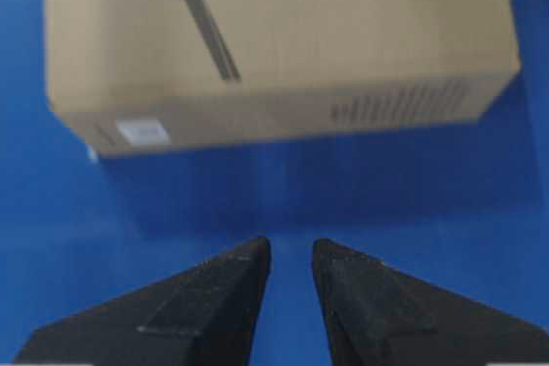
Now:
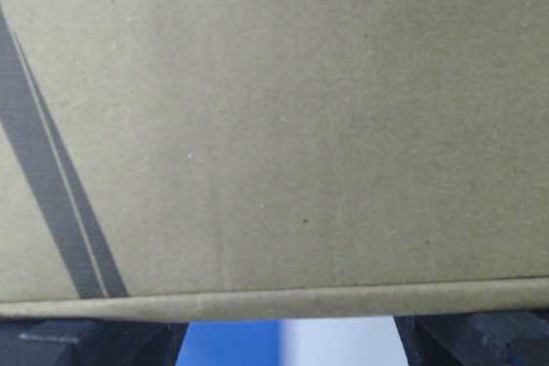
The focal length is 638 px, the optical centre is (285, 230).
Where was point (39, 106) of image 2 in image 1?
out of view
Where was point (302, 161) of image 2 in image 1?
out of view
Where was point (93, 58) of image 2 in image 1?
out of view
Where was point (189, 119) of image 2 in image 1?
out of view
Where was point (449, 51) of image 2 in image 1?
out of view
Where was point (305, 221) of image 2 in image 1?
out of view
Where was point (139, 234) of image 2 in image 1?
out of view
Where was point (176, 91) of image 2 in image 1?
out of view
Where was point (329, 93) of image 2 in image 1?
out of view
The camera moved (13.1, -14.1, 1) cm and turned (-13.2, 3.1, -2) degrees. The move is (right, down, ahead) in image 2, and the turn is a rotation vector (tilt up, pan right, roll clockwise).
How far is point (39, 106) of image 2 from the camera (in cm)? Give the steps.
Match in image 1: out of view, so can't triangulate
Depth ≈ 8.8 cm
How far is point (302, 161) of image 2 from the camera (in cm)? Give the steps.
Match in image 1: out of view, so can't triangulate
Depth ≈ 9.1 cm
